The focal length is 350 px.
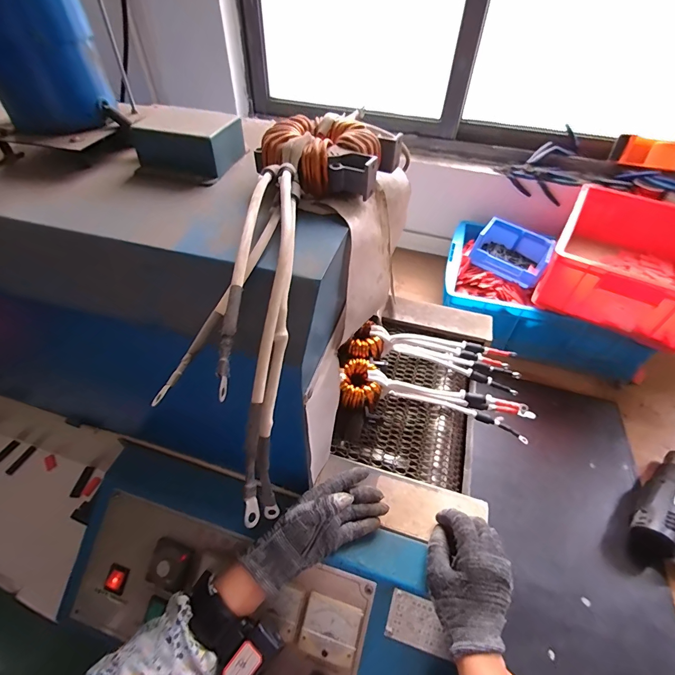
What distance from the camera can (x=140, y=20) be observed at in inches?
43.68

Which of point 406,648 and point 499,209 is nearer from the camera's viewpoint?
point 406,648

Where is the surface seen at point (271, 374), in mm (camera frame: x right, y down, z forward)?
(-48, 27, 258)

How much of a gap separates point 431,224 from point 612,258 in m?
0.512

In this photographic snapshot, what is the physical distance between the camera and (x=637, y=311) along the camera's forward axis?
0.715m

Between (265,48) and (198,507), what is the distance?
1320mm

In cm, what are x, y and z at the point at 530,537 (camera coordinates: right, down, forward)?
(34.0, 35.3, 62.6)

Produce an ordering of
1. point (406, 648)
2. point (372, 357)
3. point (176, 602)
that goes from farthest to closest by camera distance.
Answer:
point (372, 357)
point (406, 648)
point (176, 602)

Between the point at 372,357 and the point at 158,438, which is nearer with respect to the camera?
the point at 158,438

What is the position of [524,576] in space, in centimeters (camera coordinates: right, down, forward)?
(31.3, 39.9, 59.3)

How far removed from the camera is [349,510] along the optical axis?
436mm

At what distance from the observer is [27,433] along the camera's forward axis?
2.399 feet

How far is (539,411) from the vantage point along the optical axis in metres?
0.820

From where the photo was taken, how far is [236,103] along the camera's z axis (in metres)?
1.219

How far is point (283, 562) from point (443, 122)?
46.74 inches

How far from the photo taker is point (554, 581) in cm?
59.3

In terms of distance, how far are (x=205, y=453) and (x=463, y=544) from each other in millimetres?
357

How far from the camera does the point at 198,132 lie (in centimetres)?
37.7

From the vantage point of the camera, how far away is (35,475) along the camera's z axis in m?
0.708

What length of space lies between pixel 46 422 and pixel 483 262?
1070 mm

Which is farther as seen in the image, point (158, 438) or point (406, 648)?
point (158, 438)

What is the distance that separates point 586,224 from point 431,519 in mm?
940

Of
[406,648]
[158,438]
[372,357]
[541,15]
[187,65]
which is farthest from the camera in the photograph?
[187,65]
